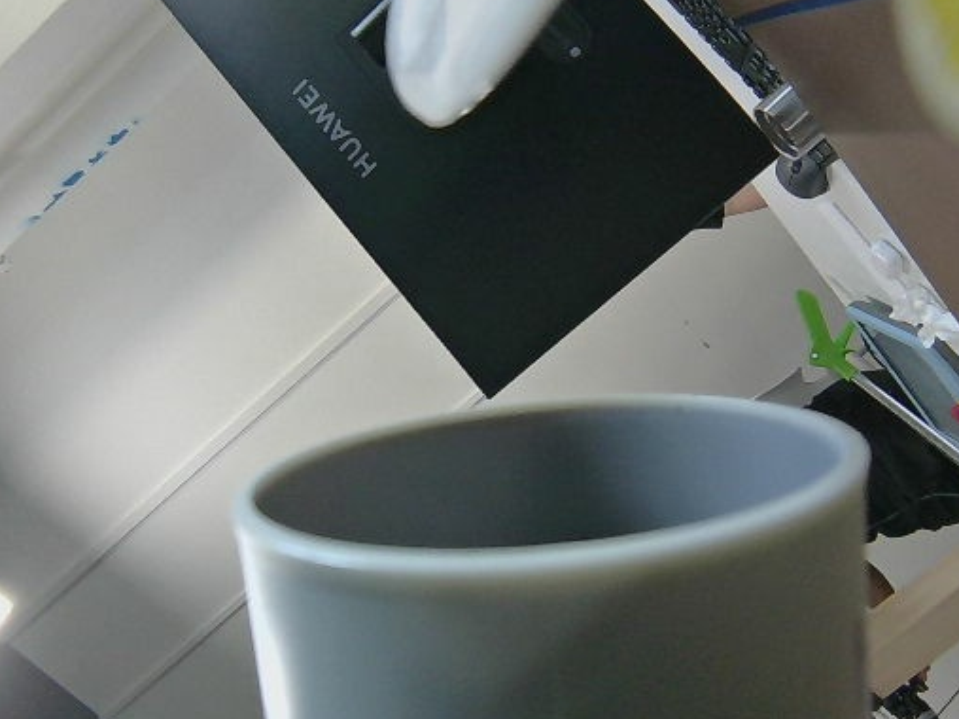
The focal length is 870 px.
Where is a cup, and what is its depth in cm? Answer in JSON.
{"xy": [587, 608], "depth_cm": 9.7}
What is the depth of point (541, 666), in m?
0.097
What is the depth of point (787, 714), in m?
0.104
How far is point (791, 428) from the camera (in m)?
0.144
